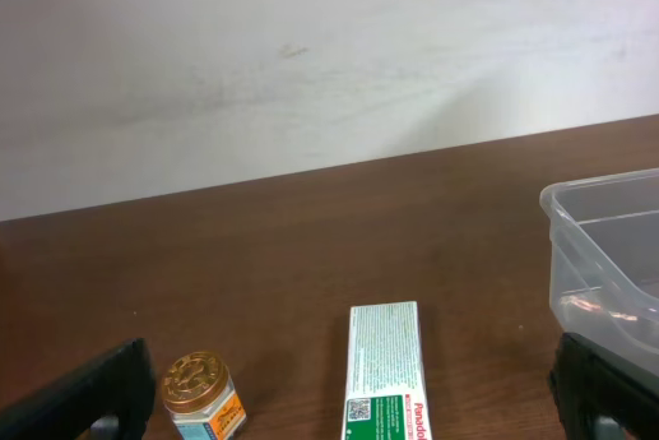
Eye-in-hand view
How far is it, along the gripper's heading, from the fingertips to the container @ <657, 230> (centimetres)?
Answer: 19.8
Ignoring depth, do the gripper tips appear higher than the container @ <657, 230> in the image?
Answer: no
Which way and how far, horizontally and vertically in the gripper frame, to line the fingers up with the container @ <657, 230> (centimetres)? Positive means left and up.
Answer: -22.4, -7.5
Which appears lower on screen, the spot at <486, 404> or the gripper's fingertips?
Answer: the spot at <486, 404>
